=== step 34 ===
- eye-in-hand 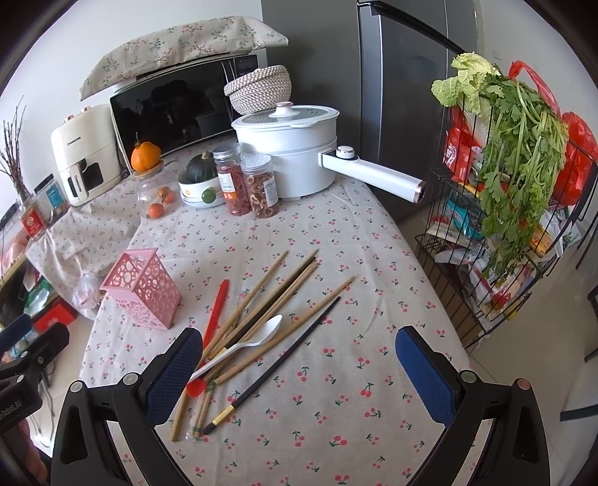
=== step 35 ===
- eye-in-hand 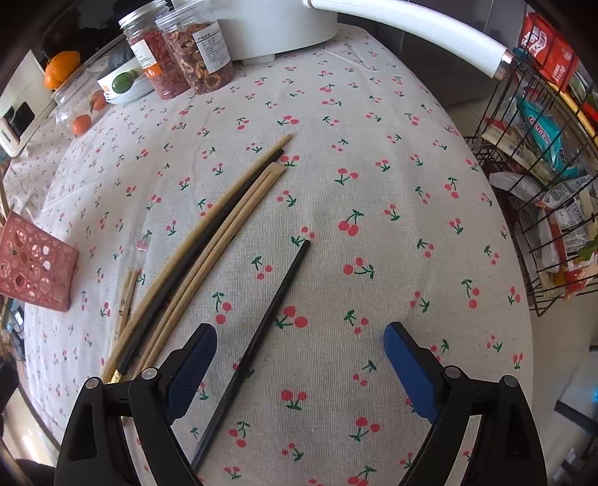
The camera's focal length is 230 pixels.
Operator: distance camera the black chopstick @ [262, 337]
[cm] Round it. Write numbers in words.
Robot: twelve centimetres
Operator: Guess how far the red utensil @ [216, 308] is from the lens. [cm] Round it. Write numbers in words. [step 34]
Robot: thirty-one centimetres
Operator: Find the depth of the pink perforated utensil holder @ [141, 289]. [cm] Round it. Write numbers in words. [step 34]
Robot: twenty-four centimetres
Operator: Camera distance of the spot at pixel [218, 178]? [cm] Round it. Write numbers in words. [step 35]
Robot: fifteen centimetres
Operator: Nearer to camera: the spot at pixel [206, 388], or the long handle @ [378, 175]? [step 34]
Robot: the spot at pixel [206, 388]
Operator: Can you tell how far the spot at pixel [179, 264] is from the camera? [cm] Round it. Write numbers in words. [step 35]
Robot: thirteen centimetres
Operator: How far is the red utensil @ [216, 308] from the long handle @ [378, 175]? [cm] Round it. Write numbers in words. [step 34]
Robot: thirty-three centimetres
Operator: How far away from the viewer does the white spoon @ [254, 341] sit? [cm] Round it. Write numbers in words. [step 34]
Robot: twenty-seven centimetres
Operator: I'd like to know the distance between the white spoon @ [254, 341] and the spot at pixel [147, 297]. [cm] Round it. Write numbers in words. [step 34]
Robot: fifteen centimetres
